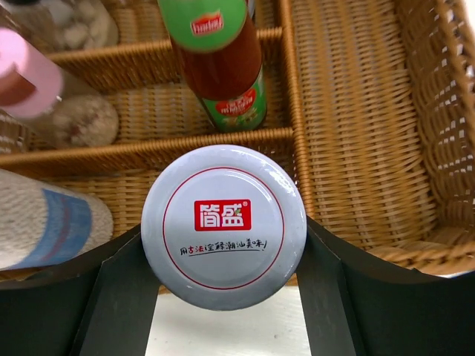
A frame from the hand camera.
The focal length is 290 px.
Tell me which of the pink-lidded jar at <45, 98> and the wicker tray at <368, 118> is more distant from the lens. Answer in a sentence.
Between the pink-lidded jar at <45, 98> and the wicker tray at <368, 118>, the object deeper in the scene is the wicker tray.
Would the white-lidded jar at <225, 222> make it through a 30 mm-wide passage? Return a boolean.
false
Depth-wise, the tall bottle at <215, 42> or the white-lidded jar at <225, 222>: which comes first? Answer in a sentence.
Out of the tall bottle at <215, 42> and the white-lidded jar at <225, 222>, closest to the camera is the white-lidded jar.
